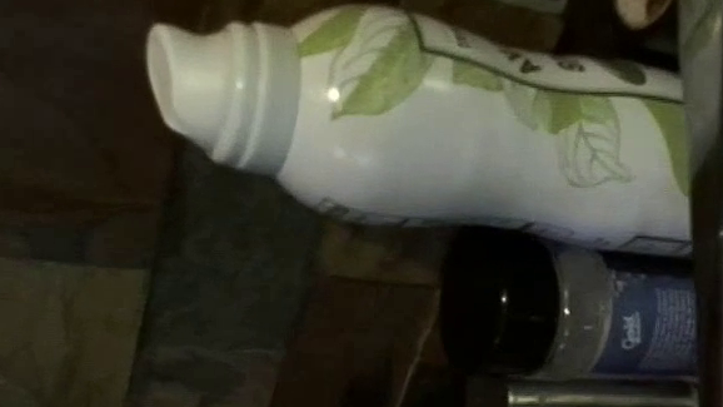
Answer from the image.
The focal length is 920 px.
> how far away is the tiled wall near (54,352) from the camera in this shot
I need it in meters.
0.284 meters
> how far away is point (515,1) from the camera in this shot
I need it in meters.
0.254 meters
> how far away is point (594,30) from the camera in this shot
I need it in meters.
0.253 meters
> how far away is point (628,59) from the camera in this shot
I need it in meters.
0.244 meters
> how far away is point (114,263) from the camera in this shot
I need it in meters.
0.271 meters
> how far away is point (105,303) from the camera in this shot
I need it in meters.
0.278 meters
